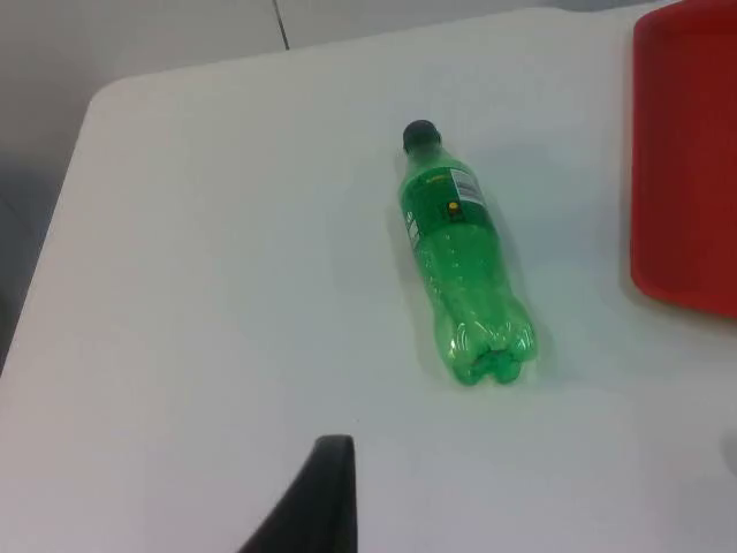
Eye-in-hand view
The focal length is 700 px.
**Distance of point 55,244 from the lens?**
0.602 metres

**Estimate depth: point 542,241.**
0.527 metres

**Checking: how far is point 45,177 from my camera right now?**
0.852 metres

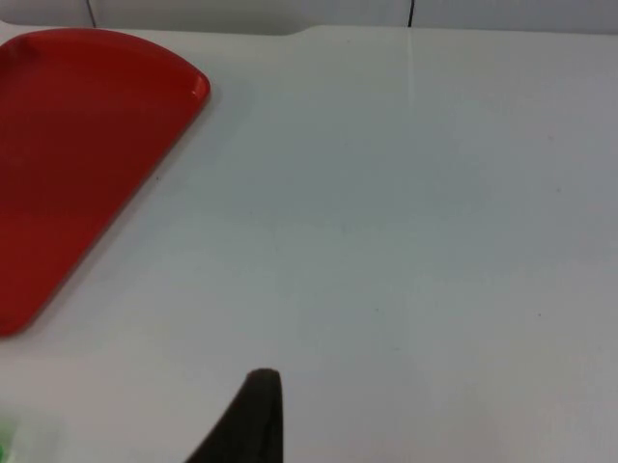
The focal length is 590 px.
**Distance of point 206,223 from the lens?**
0.515 metres

**Estimate depth: point 405,136.**
0.590 metres

**Checking: how far is point 269,330 from my camera right now?**
0.445 metres

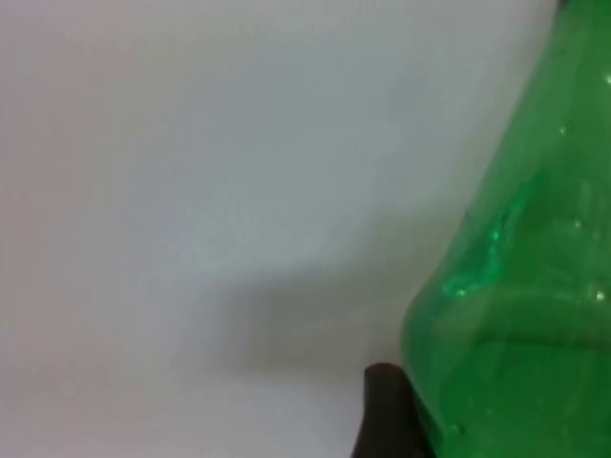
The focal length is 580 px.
**Distance of point 214,226 from the lens?**
0.117 metres

**Estimate depth: point 343,432.**
0.126 metres

**Checking: how far is point 246,266 from my camera right now?**
0.118 metres

